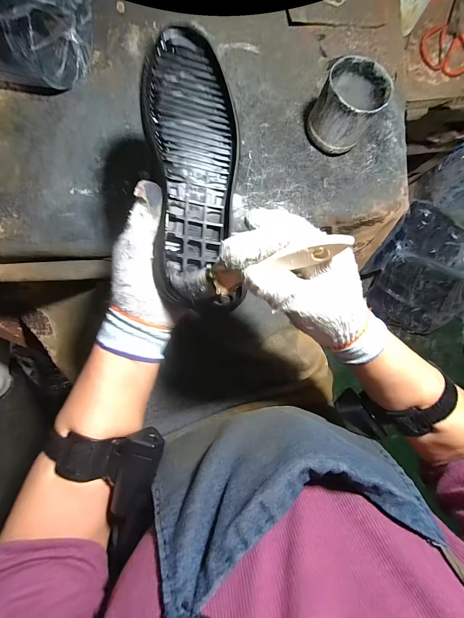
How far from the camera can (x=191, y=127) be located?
27.4 cm

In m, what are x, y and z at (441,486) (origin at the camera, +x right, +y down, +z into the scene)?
(0.214, 0.182, 0.271)

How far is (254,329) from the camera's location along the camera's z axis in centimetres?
44.3

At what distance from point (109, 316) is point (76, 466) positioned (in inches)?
5.35

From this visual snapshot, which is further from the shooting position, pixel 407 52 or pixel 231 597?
pixel 407 52

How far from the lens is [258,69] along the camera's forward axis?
0.46 meters

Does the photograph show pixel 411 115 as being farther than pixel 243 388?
Yes

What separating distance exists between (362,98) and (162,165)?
0.38 m

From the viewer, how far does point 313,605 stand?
149 mm

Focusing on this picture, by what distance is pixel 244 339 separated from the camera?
0.45 m

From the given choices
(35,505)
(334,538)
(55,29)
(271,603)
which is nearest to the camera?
(271,603)

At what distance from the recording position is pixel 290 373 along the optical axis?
0.43 meters

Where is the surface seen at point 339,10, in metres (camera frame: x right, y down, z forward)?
(0.198, -0.548, 0.485)

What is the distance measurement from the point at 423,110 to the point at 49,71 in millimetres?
694

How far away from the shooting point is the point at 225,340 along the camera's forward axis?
44.7 centimetres

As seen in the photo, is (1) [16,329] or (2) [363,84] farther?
(1) [16,329]

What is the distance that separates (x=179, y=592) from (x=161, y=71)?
42.2cm

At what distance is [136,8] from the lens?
17.47 inches

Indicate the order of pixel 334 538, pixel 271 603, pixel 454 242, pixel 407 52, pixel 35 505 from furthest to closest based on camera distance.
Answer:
pixel 454 242 → pixel 407 52 → pixel 35 505 → pixel 334 538 → pixel 271 603

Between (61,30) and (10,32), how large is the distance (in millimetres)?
65

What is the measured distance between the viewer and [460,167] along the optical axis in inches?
31.92

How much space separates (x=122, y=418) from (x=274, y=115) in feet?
1.68

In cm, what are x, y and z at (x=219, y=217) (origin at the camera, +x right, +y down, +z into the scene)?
(-1.4, -9.9, 28.5)
